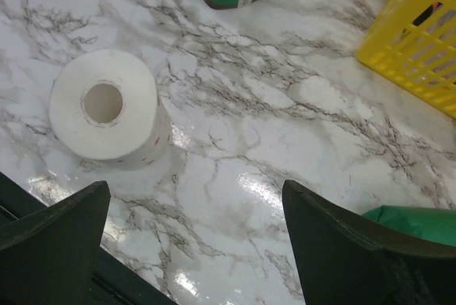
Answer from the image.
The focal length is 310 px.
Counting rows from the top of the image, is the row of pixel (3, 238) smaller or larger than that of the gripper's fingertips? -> larger
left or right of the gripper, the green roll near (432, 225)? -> right
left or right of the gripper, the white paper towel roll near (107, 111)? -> left
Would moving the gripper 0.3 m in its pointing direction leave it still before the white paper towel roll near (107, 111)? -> nope
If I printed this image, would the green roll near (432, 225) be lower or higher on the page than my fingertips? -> lower
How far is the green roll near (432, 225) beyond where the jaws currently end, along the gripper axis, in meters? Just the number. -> 0.056
